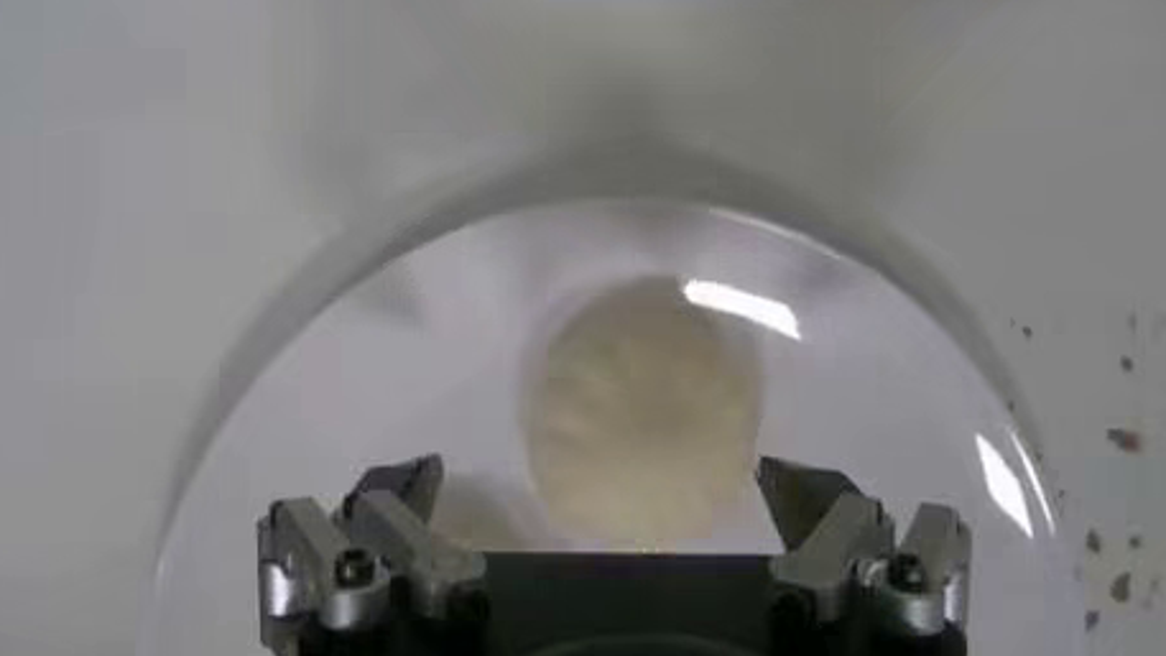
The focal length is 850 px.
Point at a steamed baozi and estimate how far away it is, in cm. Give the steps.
Location: (644, 414)
Edges: (532, 394), (757, 427)
Size in pixels = sqrt((757 - 532)**2 + (427 - 394)**2) = 227 px
Physical size ~ 8.1 cm
Depth = focal length * physical size / size in pixels = 850 * 8.1 / 227 = 30.3 cm
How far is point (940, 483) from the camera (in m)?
0.304
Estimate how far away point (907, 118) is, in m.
0.324
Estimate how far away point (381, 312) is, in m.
0.278
